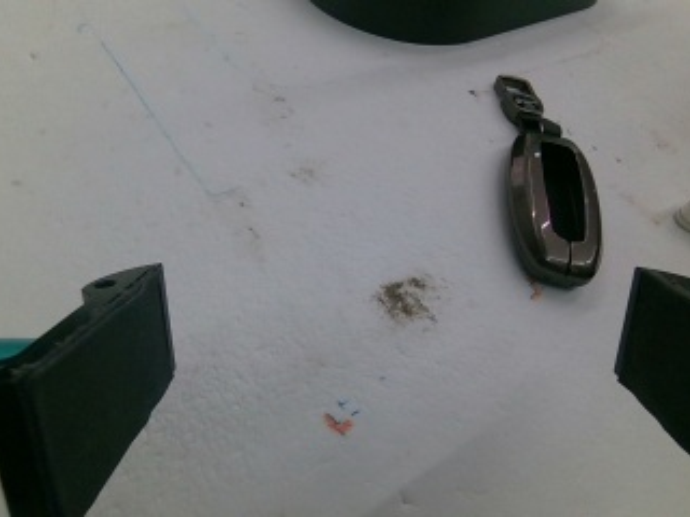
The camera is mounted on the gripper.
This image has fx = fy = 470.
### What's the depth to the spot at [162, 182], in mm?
Approx. 193 mm.

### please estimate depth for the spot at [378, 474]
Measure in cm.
Approx. 13.7 cm.

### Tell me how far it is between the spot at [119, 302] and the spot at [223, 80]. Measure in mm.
Approx. 195 mm.

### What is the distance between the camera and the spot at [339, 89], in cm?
Approx. 25.4 cm.

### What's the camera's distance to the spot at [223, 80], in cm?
Approx. 24.2 cm.

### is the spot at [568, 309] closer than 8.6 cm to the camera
No.

